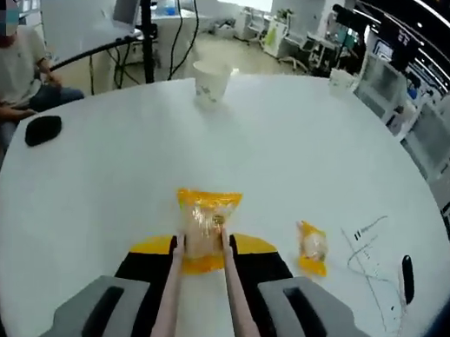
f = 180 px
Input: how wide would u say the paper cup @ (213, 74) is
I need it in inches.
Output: roughly 2.3 in
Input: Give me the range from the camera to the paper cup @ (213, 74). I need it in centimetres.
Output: roughly 30.9 cm
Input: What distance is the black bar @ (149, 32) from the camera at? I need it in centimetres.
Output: roughly 51.7 cm
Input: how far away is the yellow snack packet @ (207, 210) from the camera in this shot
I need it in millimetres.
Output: roughly 133 mm
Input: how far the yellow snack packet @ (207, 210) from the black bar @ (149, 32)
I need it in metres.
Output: roughly 0.618 m
